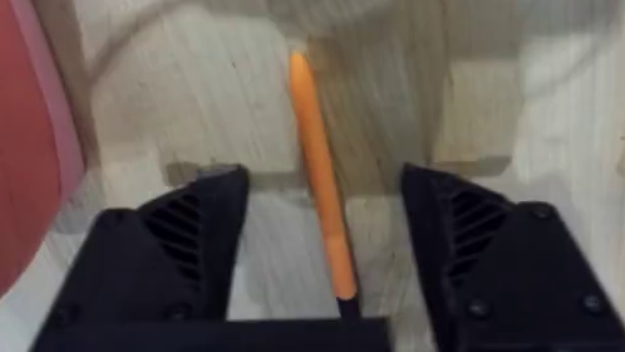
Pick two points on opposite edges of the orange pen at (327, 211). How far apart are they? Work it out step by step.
Actual span ≈ 11.8 cm
Endpoints: (293, 50), (347, 301)
Span in pixels = √((347 - 293)² + (301 - 50)²) = 257 px
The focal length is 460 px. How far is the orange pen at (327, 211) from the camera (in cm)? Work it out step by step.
Depth = focal length · actual span / span in pixels = 460 · 11.8 / 257 = 21.1 cm
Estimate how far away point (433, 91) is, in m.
0.193
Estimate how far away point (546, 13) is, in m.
0.182
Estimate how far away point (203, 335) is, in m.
0.098
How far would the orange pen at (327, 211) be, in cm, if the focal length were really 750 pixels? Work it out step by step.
Depth = focal length · actual span / span in pixels = 750 · 11.8 / 257 = 34.4 cm
